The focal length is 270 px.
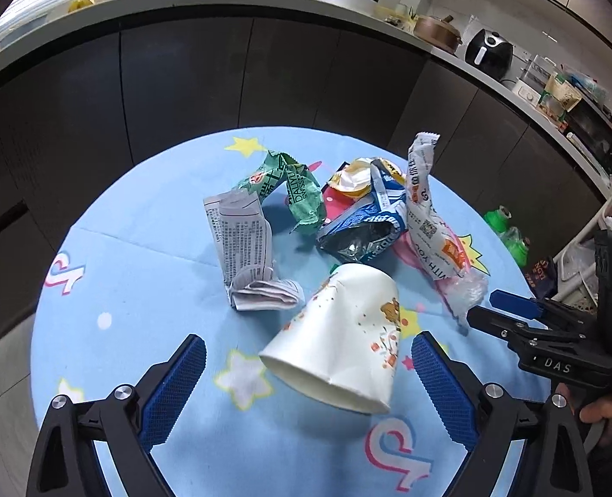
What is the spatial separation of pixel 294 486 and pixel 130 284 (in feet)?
0.597

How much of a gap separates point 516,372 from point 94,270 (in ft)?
1.340

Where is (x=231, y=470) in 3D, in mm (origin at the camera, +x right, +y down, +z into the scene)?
(-45, 130, 111)

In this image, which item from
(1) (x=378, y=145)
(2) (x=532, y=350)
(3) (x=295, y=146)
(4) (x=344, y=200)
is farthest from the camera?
(1) (x=378, y=145)

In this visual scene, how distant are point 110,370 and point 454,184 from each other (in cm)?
153.7

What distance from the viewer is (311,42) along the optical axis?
0.640 metres

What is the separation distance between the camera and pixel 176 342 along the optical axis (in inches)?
6.05

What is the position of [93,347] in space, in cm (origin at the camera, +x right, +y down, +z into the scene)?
(-15.1, 6.6, 13.1)

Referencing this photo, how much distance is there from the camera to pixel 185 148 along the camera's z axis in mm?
283

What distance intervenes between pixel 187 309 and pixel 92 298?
8.3cm

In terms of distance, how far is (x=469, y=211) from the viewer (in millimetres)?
338

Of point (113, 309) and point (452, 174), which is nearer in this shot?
point (113, 309)

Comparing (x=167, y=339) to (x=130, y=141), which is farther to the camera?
(x=130, y=141)

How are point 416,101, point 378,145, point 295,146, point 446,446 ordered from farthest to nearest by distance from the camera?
1. point 378,145
2. point 416,101
3. point 295,146
4. point 446,446

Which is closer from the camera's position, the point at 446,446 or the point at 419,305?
the point at 446,446

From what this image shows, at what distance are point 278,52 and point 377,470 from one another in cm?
87.8

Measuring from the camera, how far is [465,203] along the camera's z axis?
13.83 inches

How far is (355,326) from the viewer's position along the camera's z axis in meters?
0.140

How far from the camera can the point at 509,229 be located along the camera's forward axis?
0.793 metres

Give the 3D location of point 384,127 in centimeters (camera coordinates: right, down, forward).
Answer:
(42.3, -67.3, 130.3)

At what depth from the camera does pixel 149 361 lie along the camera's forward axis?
0.140 meters

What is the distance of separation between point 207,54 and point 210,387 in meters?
0.696

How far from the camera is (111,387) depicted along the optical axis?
0.120 m
